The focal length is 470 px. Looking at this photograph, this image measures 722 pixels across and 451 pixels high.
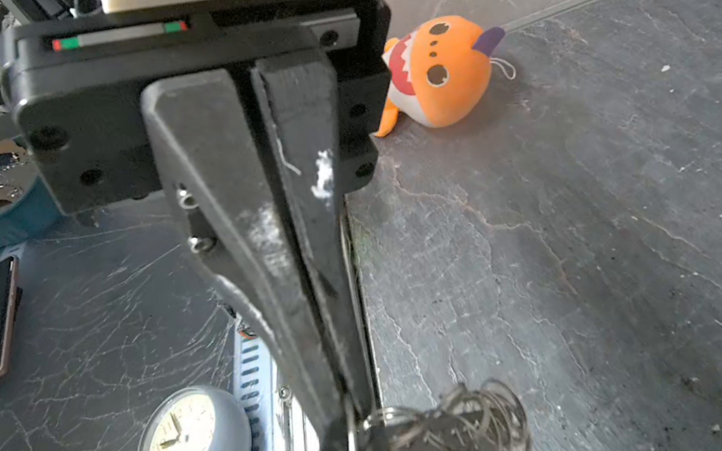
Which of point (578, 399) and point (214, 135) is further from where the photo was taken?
point (578, 399)

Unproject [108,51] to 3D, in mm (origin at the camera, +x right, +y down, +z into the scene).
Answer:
(-59, -38, 107)

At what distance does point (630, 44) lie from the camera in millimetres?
542

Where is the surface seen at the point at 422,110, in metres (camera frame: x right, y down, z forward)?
(0.068, -0.122, 0.522)

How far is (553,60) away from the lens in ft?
1.855

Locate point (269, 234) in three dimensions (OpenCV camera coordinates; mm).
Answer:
(-20, 1, 104)

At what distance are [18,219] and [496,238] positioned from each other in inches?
24.26

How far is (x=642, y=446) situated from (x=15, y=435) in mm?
574

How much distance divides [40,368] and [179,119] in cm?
56.7

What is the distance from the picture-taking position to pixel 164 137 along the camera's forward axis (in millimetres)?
103

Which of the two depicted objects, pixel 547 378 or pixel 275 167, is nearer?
pixel 275 167

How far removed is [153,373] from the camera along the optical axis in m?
0.496

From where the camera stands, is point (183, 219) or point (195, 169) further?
point (183, 219)

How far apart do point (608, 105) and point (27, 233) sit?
760 mm

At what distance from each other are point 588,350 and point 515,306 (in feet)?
0.208

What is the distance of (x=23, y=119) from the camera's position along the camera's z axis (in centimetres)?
10.0

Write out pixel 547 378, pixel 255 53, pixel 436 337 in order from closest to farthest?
pixel 255 53
pixel 547 378
pixel 436 337

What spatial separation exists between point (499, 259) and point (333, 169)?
14.40 inches

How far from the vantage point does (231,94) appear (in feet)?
0.349

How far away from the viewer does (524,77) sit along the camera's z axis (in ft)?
1.854

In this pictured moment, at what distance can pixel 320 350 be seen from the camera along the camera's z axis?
4.06 inches

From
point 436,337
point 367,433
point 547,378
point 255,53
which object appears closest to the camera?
point 367,433

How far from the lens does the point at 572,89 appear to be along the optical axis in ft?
1.744
